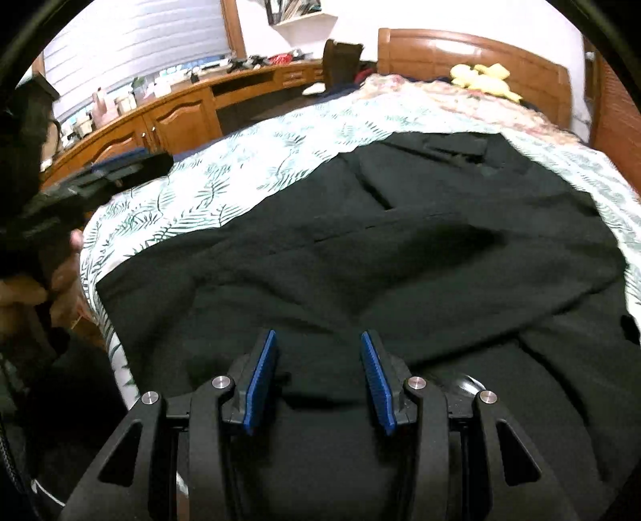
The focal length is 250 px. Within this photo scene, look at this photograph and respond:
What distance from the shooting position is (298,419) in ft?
0.369

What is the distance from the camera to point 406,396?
0.244 feet

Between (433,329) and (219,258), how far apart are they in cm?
16.2

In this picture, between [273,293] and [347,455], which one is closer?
[347,455]

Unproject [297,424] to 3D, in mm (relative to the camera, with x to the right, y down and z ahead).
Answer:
(-11, 78, 110)

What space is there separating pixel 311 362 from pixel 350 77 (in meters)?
1.427

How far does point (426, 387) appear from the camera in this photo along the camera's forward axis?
0.242 feet

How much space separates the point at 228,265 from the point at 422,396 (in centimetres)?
15.8

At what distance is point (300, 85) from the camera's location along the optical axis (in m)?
1.316

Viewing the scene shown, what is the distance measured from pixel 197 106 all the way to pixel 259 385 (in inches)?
47.70

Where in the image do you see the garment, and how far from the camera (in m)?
(401,249), 0.161 m

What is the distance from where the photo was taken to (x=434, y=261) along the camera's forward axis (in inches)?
6.42

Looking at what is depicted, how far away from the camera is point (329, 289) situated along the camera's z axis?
6.32 inches

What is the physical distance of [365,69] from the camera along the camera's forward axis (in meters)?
1.114

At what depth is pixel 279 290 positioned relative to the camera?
16.3 centimetres

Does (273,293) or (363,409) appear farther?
(273,293)

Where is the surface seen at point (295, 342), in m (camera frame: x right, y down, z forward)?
(-0.013, 0.041, 0.142)

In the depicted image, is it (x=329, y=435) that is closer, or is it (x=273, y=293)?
(x=329, y=435)
